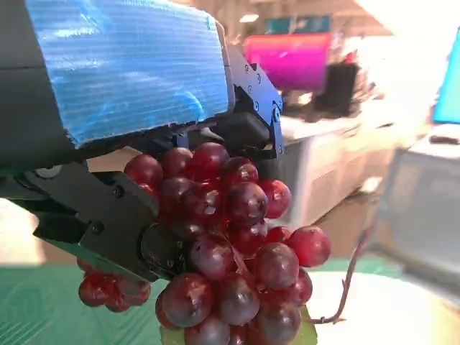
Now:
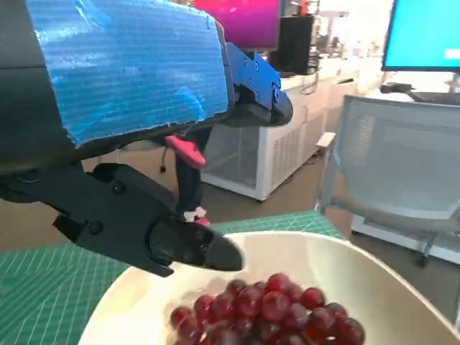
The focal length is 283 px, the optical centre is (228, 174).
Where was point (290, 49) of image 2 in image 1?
[335, 93]
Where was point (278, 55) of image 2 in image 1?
[322, 98]
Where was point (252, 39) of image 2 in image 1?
[299, 81]
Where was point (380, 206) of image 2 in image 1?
[424, 258]
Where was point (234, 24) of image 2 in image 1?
[281, 66]
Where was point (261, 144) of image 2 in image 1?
[299, 181]
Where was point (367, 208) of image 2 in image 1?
[409, 257]
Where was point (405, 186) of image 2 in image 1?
[453, 240]
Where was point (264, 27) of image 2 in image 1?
[311, 72]
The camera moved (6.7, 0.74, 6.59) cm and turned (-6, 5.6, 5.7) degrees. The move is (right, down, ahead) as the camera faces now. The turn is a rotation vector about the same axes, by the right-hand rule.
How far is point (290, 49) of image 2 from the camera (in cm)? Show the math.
Same point in image 1: (335, 93)
Lens distortion: small
Without the rotation = (335, 93) rotated by (6, -5.6, -5.7) degrees = (298, 54)
Disparity in x = 298 - 290 = 8 px, too small to triangulate
Depth ~ 195.7 cm
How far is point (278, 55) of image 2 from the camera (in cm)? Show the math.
Same point in image 1: (322, 98)
Lens distortion: small
Without the rotation = (322, 98) rotated by (6, -5.6, -5.7) degrees = (285, 60)
Disparity in x = 285 - 278 = 7 px, too small to triangulate
Depth ~ 200.5 cm
